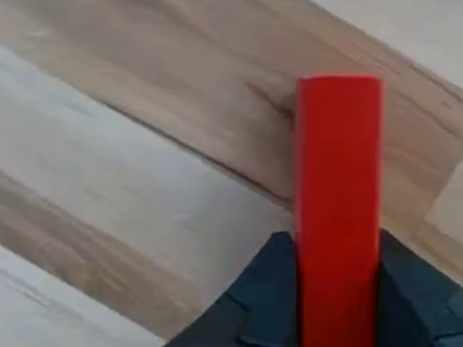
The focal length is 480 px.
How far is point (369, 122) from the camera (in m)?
0.085
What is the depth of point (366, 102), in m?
0.085
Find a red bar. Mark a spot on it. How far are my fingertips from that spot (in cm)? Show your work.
Where the fingertips would meet: at (324, 252), depth ≈ 10.9 cm
Red bar: at (338, 97), depth ≈ 8.5 cm
Ahead = object depth - fingertip depth = 8.5 - 10.9 = -2.4 cm
Right of the fingertips ≈ 0.0 cm
Down from the fingertips ≈ -3.2 cm
Straight-line distance = sqrt(ahead^2 + right^2 + down^2) = sqrt((-2.4)^2 + 0.0^2 + (-3.2)^2) = 4.0 cm
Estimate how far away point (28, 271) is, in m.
0.119
